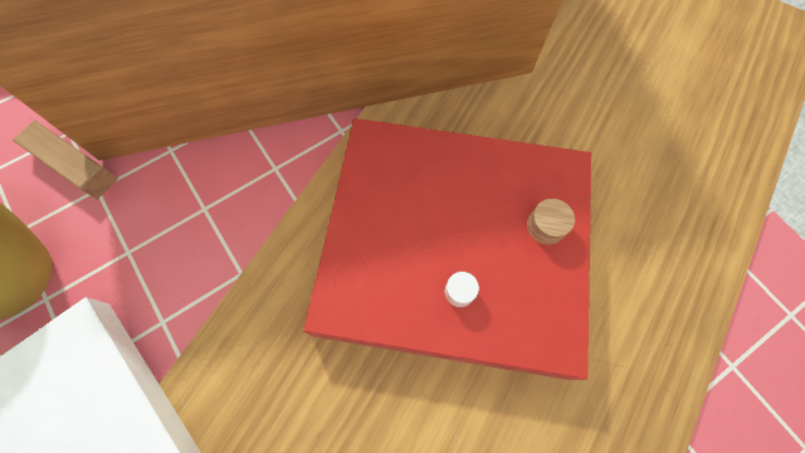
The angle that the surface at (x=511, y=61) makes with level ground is 90 deg.
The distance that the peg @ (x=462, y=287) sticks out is 12 mm.
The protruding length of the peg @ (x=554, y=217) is 14 mm.
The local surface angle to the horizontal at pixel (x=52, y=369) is 0 deg.
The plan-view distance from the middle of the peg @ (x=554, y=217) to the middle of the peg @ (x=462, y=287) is 62 mm.
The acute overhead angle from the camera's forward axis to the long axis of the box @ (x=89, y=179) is 58 deg.
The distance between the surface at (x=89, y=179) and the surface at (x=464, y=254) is 228 mm.
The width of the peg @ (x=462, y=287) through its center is 16 mm.
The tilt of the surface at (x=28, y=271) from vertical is 15 deg.
